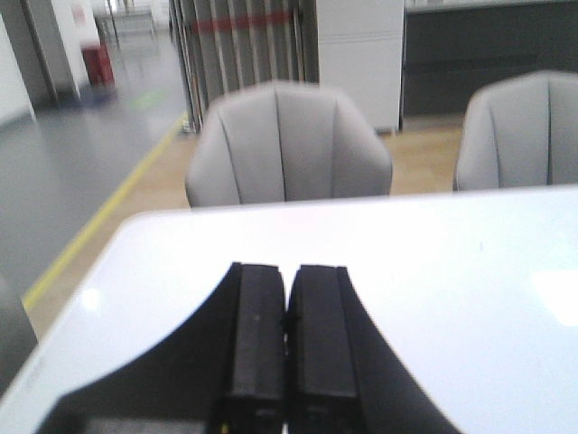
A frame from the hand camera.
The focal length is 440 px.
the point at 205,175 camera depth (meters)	1.041
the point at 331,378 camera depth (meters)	0.074
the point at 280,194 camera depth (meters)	1.167
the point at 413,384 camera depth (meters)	0.074
